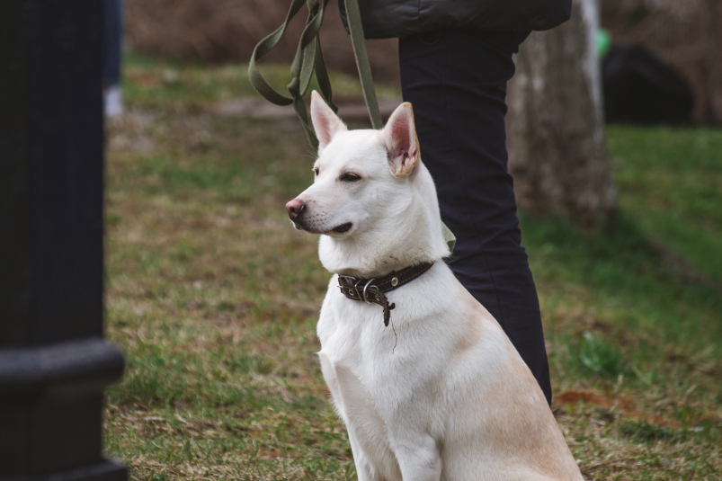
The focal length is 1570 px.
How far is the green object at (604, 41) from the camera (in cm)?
2087.5
